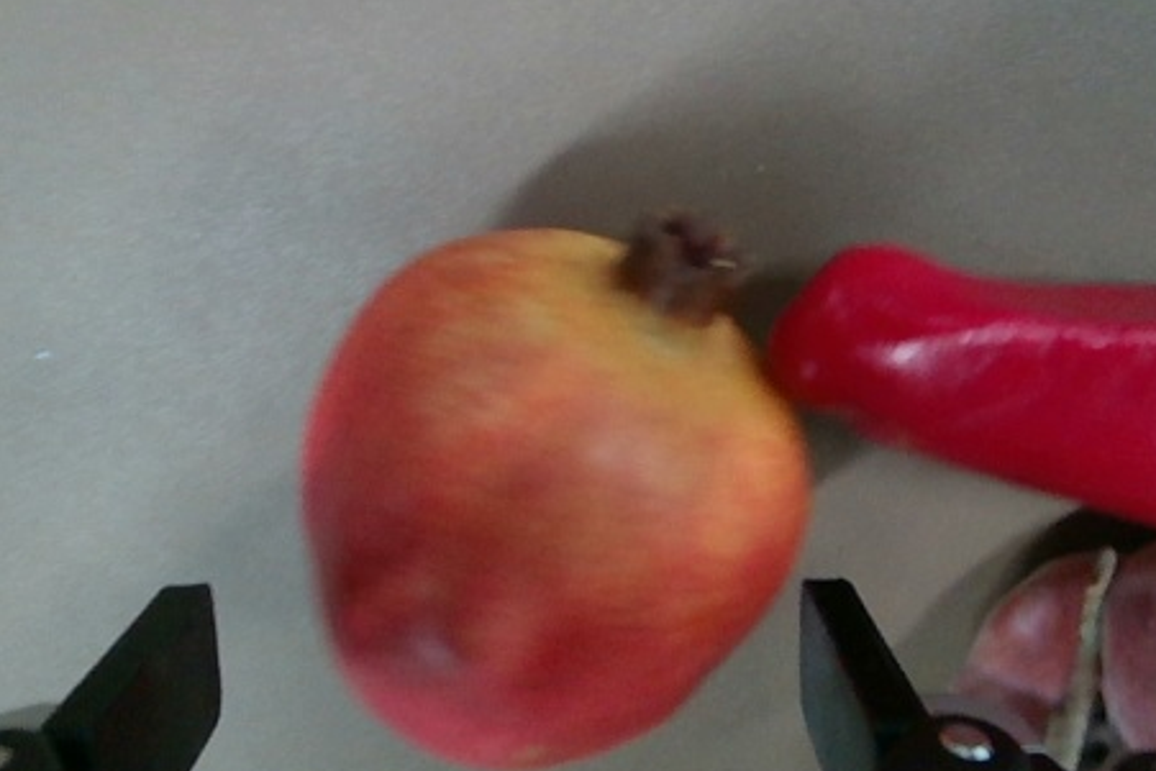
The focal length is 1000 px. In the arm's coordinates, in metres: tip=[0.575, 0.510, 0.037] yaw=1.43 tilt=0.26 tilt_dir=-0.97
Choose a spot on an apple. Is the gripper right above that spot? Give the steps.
Apple: at (557, 493)
Where the gripper would land: (509, 600)
Gap right in the picture ≈ 0.014 m
Gap up in the picture ≈ 0.035 m
Picture right, in the arm's axes = (cos(yaw), sin(yaw)) = (cos(1.43), sin(1.43)) = (0.140, 0.990)
Picture up, in the arm's axes = (-sin(yaw), cos(yaw)) = (-0.990, 0.140)
Move = gap right × picture right + gap up × picture up = 0.014 × (0.140, 0.990) + 0.035 × (-0.990, 0.140) = (-0.033, 0.019) m
New position = tip + move = (0.575, 0.510) + (-0.033, 0.019) = (0.542, 0.529) m
Distance to move = √((-0.033)² + 0.019²) = 0.038 m
Lined up (within 0.02 m)? 0.038 ≥ 0.02, so no
